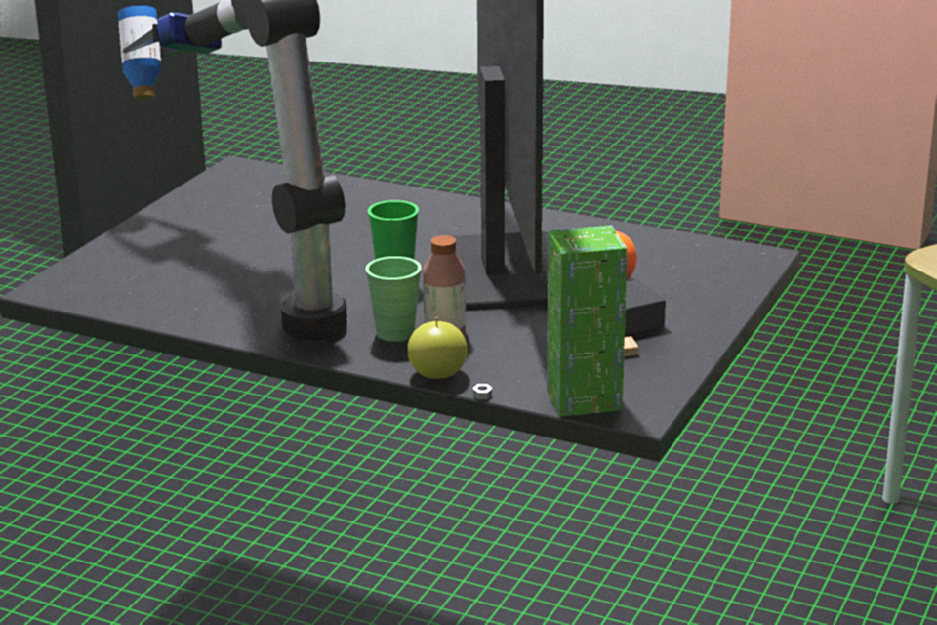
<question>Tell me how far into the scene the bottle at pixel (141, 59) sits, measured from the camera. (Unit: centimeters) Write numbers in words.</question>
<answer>two hundred fifty-six centimetres</answer>
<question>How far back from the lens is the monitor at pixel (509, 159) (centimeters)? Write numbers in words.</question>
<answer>two hundred thirty-two centimetres</answer>
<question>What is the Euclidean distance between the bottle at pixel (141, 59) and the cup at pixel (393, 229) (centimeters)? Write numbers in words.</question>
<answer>forty-eight centimetres</answer>
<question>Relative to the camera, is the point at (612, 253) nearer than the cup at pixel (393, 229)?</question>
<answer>yes</answer>
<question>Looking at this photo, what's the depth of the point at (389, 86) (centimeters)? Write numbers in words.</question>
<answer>five hundred twenty-one centimetres</answer>
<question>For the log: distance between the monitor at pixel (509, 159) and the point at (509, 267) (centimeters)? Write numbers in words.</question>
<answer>eighteen centimetres</answer>
